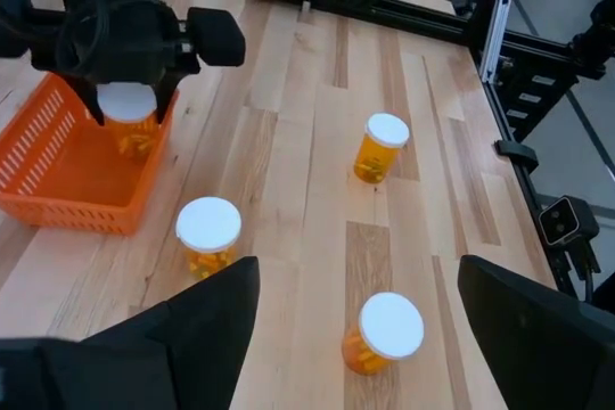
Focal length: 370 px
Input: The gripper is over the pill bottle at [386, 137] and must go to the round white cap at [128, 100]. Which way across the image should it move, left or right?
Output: left
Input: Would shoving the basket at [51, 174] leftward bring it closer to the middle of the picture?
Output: no
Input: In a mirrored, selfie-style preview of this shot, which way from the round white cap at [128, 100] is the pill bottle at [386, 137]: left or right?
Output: left
